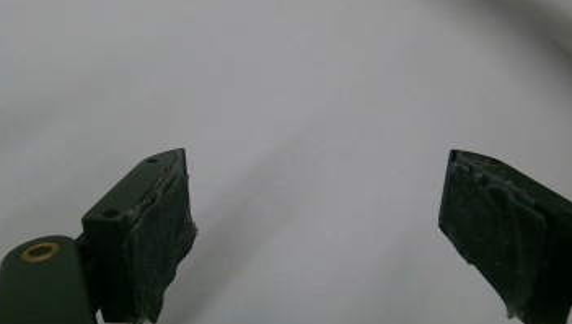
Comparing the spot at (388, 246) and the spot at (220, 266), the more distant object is the spot at (388, 246).
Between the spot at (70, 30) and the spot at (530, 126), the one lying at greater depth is the spot at (530, 126).
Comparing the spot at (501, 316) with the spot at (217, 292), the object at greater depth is the spot at (501, 316).
